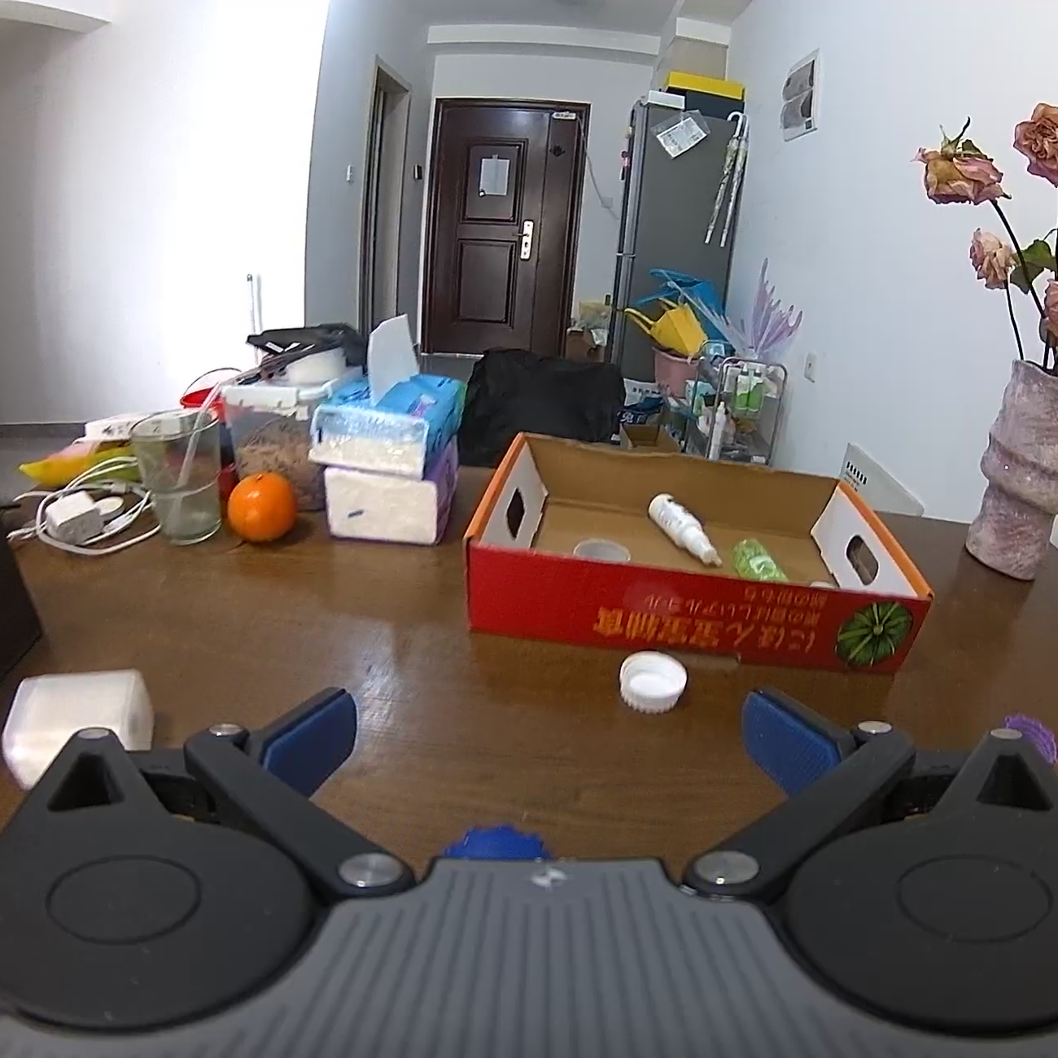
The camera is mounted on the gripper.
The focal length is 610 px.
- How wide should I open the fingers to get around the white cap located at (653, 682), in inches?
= 1.7
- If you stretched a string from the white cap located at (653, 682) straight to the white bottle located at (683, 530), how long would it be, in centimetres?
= 20.4
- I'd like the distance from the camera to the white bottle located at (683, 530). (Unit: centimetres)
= 53.5
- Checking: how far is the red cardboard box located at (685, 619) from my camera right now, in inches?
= 15.5
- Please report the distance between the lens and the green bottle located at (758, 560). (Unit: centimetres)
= 48.0
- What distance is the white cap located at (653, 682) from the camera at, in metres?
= 0.363
